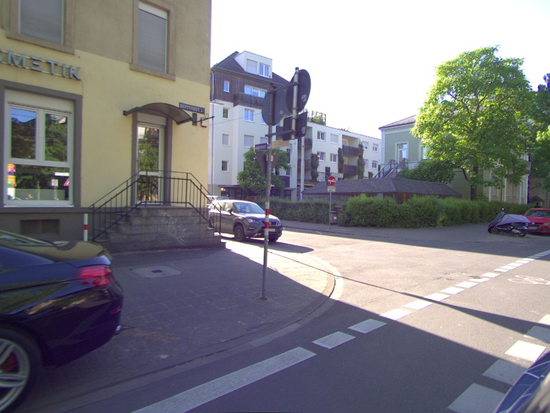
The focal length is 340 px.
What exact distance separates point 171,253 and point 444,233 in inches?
568

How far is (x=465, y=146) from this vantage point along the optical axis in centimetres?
2568

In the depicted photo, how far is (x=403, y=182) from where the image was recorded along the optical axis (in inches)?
867

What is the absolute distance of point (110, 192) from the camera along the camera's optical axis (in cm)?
879

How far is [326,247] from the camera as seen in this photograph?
1156 centimetres

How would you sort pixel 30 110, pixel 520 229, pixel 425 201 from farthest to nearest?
pixel 425 201
pixel 520 229
pixel 30 110

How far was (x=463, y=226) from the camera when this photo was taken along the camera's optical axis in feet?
66.5

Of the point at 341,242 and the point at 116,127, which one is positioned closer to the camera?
the point at 116,127

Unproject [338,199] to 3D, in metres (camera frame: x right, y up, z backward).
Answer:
(4.12, 0.47, -22.54)

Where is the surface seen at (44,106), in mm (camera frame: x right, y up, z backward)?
(-5525, 2291, -7931)

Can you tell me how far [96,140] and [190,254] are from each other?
3817 millimetres

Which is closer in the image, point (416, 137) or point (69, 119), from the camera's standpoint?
point (69, 119)

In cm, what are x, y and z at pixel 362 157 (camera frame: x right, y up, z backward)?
(1403, 759, -5529)

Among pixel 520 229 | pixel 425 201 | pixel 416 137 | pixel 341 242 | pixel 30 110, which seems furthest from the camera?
pixel 416 137

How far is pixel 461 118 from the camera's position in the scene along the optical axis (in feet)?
91.4

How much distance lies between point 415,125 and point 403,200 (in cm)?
1252

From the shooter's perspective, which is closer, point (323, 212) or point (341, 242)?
point (341, 242)

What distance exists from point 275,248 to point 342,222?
11710mm

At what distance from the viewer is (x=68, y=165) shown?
8.34 m

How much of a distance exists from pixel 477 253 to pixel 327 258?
4.87 meters

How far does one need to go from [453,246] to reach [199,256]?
930 cm

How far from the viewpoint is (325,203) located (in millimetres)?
23323

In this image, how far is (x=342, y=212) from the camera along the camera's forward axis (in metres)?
21.5
